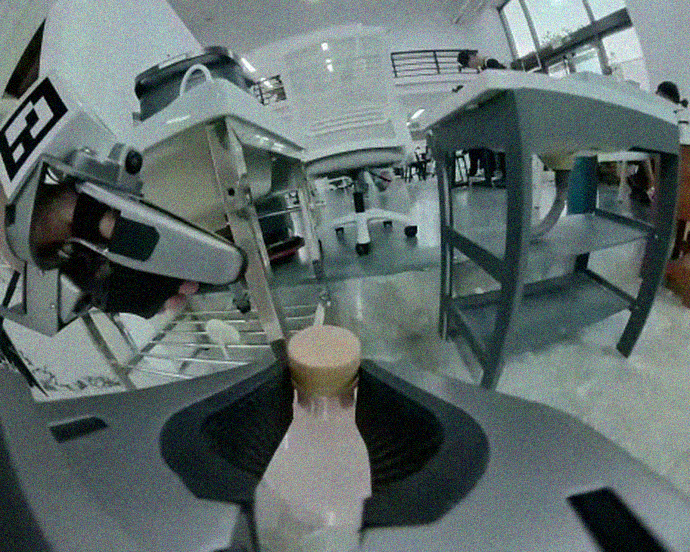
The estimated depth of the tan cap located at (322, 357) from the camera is 4.0 inches.
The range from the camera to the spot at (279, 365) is 4.0 inches.
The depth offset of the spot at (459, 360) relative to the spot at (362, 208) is -13.7 inches.
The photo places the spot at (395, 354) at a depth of 32.4 inches.
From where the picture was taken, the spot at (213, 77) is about 24.7 inches away.
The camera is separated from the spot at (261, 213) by 36.2 inches.
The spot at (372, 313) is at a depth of 33.6 inches.
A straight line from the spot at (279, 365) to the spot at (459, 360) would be 31.9 inches long.
